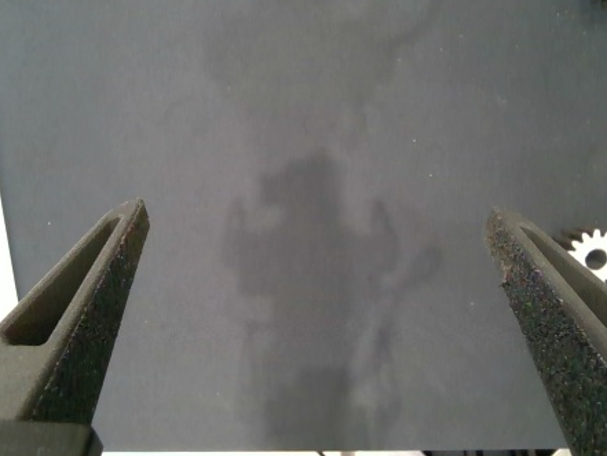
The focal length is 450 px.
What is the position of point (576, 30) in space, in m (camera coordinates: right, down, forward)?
(0.187, -0.135, 0.316)

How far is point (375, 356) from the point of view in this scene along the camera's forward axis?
1.167 feet

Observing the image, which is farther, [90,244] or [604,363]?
[90,244]

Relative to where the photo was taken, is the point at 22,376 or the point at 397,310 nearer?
the point at 22,376

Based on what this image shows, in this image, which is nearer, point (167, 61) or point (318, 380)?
point (167, 61)

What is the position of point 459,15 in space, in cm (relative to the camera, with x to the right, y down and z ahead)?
(10.7, -14.7, 31.5)

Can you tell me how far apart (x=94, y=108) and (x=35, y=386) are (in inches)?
12.00

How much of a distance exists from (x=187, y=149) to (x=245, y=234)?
0.077 meters

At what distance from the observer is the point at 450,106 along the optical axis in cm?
32.5

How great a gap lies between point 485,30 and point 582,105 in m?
0.087

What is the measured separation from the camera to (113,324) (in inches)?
3.92

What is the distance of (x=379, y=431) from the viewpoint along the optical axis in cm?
36.5

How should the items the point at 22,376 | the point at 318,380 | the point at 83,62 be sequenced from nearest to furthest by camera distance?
the point at 22,376
the point at 83,62
the point at 318,380

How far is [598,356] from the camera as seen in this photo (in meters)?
0.081

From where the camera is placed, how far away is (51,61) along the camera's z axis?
31.9cm

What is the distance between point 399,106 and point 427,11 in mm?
66

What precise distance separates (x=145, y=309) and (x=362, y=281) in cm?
17.3

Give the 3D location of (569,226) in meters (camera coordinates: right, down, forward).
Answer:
(0.195, -0.001, 0.338)

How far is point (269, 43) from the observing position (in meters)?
0.318

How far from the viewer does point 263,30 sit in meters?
0.316

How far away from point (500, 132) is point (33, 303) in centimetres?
32.2

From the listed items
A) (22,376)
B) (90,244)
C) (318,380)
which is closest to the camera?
(22,376)

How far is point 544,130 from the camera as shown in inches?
12.86
